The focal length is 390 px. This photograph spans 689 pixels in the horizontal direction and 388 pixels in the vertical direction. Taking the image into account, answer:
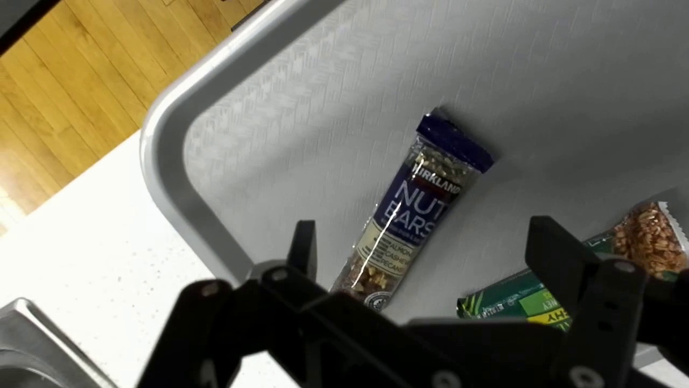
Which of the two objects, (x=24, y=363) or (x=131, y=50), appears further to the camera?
(x=131, y=50)

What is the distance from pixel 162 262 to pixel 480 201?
22.3 cm

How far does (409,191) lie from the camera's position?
0.742ft

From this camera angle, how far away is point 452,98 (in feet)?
0.741

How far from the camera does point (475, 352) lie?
0.085 m

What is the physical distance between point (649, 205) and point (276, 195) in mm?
220

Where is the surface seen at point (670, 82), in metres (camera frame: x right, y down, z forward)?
(0.174, -0.058, 0.212)

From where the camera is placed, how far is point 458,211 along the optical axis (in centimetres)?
24.6

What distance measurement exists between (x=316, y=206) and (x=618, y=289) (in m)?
0.180

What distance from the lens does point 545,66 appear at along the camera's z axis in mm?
216

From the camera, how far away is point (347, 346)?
0.082 meters

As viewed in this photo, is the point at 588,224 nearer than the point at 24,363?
Yes

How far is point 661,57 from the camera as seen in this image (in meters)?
0.209

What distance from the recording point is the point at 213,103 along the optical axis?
0.240m

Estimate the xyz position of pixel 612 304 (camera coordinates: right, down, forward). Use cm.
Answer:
(6.0, 2.6, 9.0)

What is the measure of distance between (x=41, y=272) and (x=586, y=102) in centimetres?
38.9

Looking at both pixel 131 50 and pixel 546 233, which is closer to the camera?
pixel 546 233

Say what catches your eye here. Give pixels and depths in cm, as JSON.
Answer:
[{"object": "blue-wrapped nut bar", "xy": [406, 216], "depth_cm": 22.9}]
